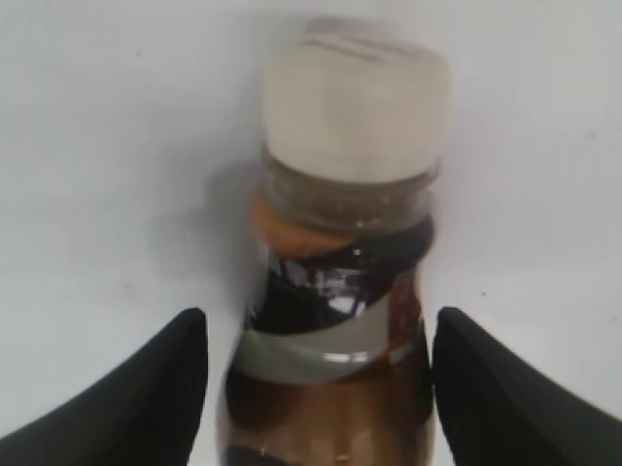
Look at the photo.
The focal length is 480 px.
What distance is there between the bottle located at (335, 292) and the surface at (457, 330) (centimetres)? 3.6
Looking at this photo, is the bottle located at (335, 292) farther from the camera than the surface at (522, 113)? No
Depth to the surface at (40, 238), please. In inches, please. 5.2
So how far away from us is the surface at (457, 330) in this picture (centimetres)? 10.4
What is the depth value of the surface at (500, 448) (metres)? 0.082
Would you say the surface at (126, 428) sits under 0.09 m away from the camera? Yes
